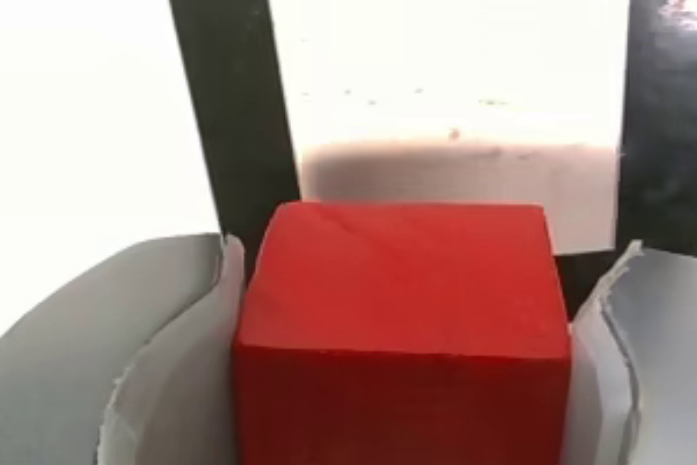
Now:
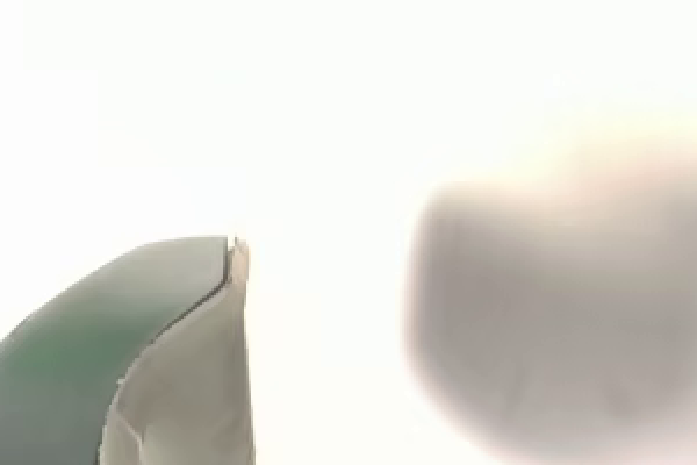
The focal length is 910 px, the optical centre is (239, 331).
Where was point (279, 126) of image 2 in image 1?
out of view
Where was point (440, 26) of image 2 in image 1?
out of view
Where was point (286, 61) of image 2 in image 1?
out of view
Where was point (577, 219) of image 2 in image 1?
out of view
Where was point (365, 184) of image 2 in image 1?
out of view
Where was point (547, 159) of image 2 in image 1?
out of view
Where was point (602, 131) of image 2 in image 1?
out of view
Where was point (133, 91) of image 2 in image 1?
out of view
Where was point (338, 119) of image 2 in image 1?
out of view
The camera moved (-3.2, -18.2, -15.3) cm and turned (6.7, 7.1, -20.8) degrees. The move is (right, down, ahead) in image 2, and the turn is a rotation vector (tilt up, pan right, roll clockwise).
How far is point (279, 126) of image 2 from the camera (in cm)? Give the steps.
Match in image 1: out of view, so can't triangulate
Depth by eye ≈ 22.7 cm
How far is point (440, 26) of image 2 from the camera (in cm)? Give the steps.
Match in image 1: out of view, so can't triangulate
Depth by eye ≈ 20.8 cm
